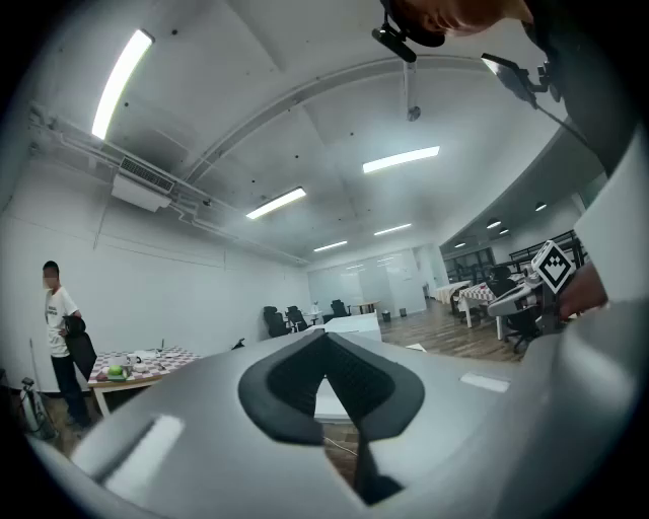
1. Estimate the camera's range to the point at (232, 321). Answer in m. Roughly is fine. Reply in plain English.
Somewhere near 3.2 metres.
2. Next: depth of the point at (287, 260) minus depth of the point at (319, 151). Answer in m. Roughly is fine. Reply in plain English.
3.5 metres more distance.
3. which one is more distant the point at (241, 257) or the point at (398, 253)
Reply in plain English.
The point at (398, 253).
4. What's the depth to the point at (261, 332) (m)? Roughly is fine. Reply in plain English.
Somewhere near 3.9 metres.
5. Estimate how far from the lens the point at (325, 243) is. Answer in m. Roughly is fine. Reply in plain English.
6.8 metres from the camera.
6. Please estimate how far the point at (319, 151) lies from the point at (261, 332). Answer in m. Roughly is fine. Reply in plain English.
It's about 4.7 metres.
